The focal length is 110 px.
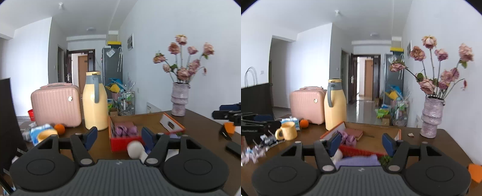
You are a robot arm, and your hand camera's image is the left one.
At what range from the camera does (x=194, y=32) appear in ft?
2.21

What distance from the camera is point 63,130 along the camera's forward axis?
535mm

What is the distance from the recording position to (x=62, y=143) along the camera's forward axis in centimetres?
8.1

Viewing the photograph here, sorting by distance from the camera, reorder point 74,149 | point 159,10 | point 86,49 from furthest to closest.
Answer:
point 86,49 → point 159,10 → point 74,149

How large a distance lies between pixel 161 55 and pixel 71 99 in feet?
1.78

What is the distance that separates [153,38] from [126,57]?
1.43 m

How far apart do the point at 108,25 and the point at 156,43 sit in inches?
104.88

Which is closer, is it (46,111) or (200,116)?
(46,111)

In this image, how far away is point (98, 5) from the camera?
189.4cm

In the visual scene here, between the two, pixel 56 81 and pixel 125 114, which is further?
pixel 56 81

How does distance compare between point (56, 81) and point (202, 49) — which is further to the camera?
point (56, 81)

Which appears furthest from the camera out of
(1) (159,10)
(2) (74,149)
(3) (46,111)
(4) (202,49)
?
(1) (159,10)

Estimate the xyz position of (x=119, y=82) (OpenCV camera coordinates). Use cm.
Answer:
(-1.2, -44.9, 280.5)

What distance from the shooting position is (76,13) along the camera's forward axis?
2.11 m

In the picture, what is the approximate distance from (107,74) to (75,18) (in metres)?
1.98

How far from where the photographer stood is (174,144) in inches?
3.19

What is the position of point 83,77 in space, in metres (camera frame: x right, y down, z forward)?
(-1.675, -1.068, 4.897)

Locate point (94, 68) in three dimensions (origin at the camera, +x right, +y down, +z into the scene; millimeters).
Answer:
(-1113, -1387, 4679)

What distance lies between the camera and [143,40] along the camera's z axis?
168.4cm

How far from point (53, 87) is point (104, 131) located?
387mm

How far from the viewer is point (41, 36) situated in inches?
79.31

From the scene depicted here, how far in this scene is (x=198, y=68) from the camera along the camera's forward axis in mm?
727

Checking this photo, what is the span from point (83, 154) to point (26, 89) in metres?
3.29
